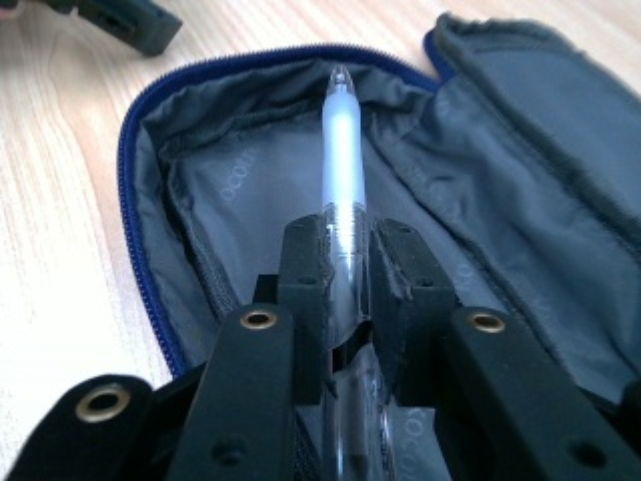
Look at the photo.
- Please report the distance between the lens and the pen at [343, 151]. Answer in a sentence.
- In this image, the depth of the pen at [343, 151] is roughly 0.116 metres.
- What's the camera's distance to the surface at [17, 211]? Tell me briefly.
- The scene depth at the surface at [17, 211] is 0.167 metres.
- Find the real distance, not the image one, between the surface at [611, 303] and the pen at [343, 151]. Answer in a sentence.
- As the crow flies, the surface at [611, 303] to the pen at [343, 151] is 0.095 metres.
- Is the surface at [375, 167] set back farther from the camera than the surface at [521, 215]?
- yes
- camera to the surface at [423, 401] distance pls
Tell me briefly.
- The surface at [423, 401] is at a depth of 0.079 metres.
- Can you tell if the surface at [53, 105] is closer to the camera than the surface at [611, 303]?
- no
- I want to know how far the surface at [381, 49] is from the camera. Answer in a sentence.
- The z-distance from the camera to the surface at [381, 49] is 0.224 metres.
